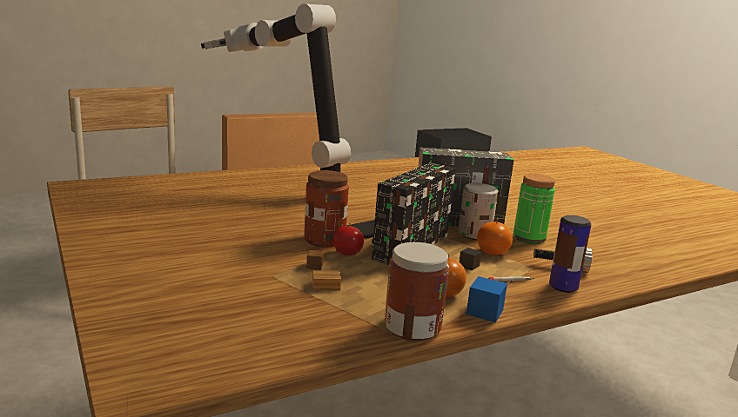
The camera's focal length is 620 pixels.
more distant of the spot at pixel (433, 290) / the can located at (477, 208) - The can located at (477, 208).
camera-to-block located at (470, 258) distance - 4 feet.
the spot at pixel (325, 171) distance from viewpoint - 4 feet.
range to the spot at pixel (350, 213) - 5 feet.
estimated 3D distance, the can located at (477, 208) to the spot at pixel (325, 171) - 1 foot.
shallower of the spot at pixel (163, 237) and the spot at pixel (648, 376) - The spot at pixel (163, 237).
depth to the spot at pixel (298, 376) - 3 feet.
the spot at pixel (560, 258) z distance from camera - 4 feet.
